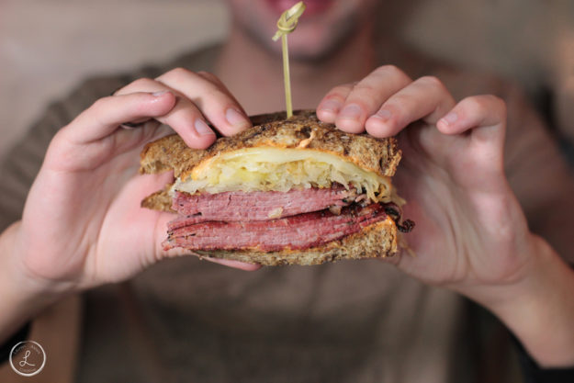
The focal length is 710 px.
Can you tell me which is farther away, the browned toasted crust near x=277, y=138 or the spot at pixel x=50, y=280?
the spot at pixel x=50, y=280

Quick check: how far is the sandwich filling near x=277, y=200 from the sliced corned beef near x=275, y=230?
0.016 metres

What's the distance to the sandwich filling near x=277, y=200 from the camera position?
0.370 metres

